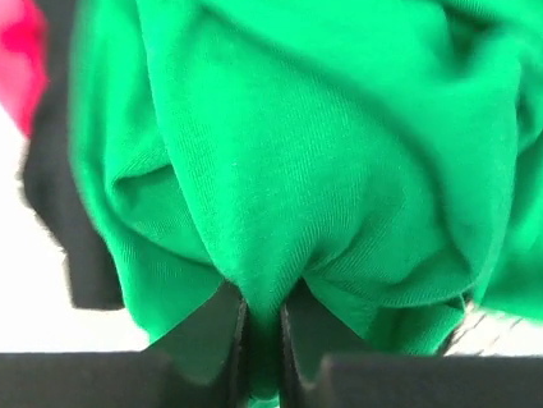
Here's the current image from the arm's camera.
<question>Where along the depth axis is the surface at 138,278, counting from the camera?</question>
<answer>162 millimeters</answer>
<question>Where along the depth axis is the surface at 146,256, counting from the camera?</question>
<answer>162 millimeters</answer>
<question>Where along the depth axis is the surface at 358,343, counting from the camera?</question>
<answer>82 millimeters</answer>
<question>Where along the depth axis is the surface at 136,333, counting from the camera?</question>
<answer>310 millimeters</answer>
